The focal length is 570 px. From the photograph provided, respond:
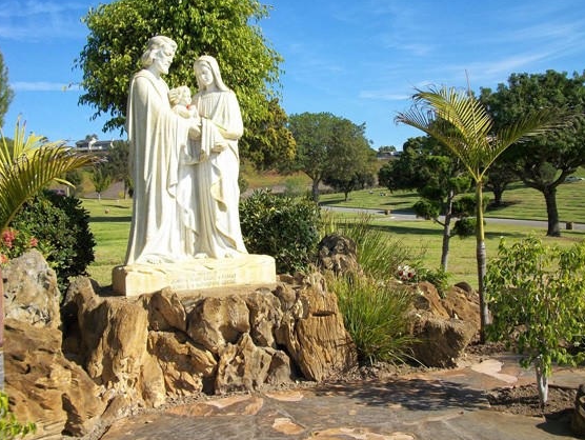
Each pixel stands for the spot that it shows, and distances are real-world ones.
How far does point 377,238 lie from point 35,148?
609 centimetres

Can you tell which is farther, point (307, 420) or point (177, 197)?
point (177, 197)

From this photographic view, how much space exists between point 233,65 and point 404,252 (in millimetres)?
9037

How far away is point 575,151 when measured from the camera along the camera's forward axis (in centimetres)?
2234

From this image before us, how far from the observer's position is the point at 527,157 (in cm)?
2304

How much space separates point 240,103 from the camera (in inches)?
649

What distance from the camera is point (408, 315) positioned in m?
6.65

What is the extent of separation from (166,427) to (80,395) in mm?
782

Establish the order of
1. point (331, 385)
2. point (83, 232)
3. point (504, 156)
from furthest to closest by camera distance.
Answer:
point (504, 156)
point (83, 232)
point (331, 385)

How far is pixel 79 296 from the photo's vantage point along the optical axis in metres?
5.93

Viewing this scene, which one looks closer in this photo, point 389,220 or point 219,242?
point 219,242

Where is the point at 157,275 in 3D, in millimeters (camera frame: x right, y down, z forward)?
(-1497, 611, 6316)

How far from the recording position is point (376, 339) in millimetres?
6386

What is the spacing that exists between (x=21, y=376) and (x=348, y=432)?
2681mm

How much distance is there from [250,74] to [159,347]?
12.4m

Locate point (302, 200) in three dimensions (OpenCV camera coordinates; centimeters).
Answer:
(17, -34, 985)

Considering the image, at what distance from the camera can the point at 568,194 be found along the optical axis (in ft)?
139

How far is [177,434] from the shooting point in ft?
15.7

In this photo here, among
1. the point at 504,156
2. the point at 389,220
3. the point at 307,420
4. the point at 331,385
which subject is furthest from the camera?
the point at 389,220

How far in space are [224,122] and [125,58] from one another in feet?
30.7

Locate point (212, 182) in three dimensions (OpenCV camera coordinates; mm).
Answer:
(-968, -450, 6844)

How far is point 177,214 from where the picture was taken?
678 cm
